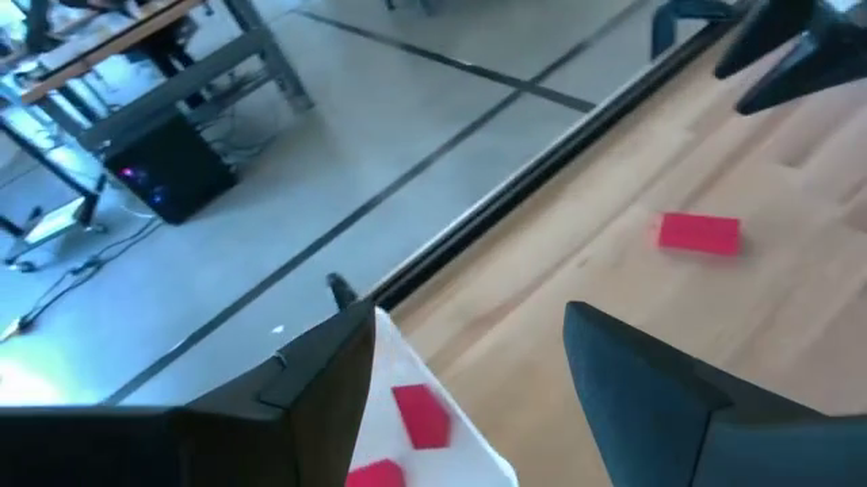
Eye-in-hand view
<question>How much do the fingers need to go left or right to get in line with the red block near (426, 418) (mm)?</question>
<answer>Roughly 19mm left for the red block near (426, 418).</answer>
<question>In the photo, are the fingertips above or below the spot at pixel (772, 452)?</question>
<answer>The fingertips appear above the spot at pixel (772, 452) in the photo.</answer>
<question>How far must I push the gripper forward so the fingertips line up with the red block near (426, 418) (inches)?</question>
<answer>About 6.9in.</answer>
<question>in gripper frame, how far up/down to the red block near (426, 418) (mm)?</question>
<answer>It's 184mm down in the gripper's frame.</answer>
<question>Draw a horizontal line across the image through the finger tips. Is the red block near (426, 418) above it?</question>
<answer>No.</answer>
